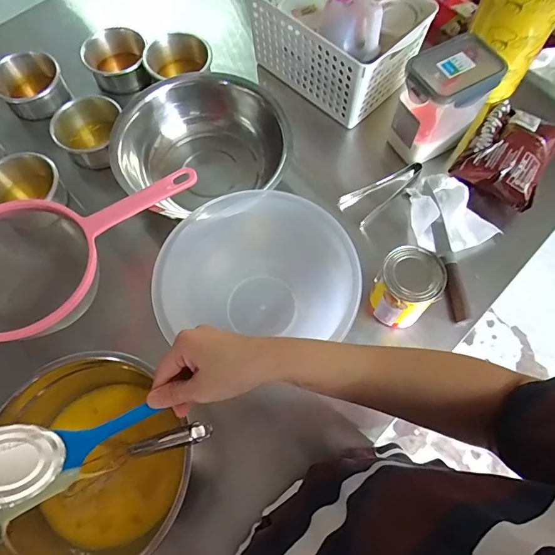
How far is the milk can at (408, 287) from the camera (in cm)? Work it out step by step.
Endpoints: (426, 249), (387, 326)
Physical size ≈ 11.0 cm
Apparent size = √((426 - 387)² + (326 - 249)²) = 86 px
Focal length ≈ 410 px
Distance = focal length · physical size / apparent size = 410 · 11.0 / 86 = 52.4 cm
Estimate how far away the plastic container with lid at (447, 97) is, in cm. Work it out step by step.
Endpoints: (479, 38), (397, 154)
Physical size ≈ 21.6 cm
Apparent size = √((479 - 397)² + (154 - 38)²) = 142 px
Distance = focal length · physical size / apparent size = 410 · 21.6 / 142 = 62.4 cm
